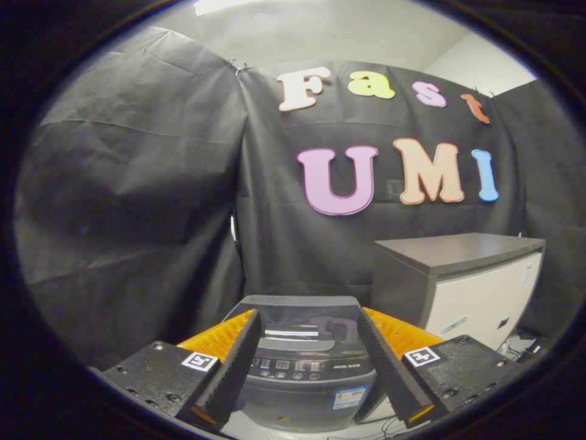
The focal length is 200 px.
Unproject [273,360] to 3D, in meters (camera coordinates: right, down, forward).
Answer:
(-0.049, 0.329, 0.312)

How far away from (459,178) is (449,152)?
0.110 meters

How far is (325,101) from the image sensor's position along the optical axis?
563 millimetres

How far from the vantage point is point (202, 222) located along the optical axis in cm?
54.1

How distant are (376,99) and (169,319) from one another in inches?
39.23

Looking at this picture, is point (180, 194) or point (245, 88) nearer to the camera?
point (180, 194)

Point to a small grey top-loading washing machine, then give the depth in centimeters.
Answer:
[307, 373], 27.9 centimeters

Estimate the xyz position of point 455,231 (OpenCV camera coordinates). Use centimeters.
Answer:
(52.7, 3.6, 49.5)

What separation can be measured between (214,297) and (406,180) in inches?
27.99

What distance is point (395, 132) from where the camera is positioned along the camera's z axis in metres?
0.524

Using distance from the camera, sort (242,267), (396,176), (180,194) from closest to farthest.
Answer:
(180,194) → (396,176) → (242,267)

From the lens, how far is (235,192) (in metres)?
0.648

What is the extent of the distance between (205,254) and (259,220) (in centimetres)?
20.1

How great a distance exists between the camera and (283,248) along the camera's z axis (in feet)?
1.902

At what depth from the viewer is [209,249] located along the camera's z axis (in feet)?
1.831

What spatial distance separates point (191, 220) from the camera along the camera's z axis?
1.651 ft

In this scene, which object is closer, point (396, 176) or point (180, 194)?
point (180, 194)

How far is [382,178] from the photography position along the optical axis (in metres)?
0.536
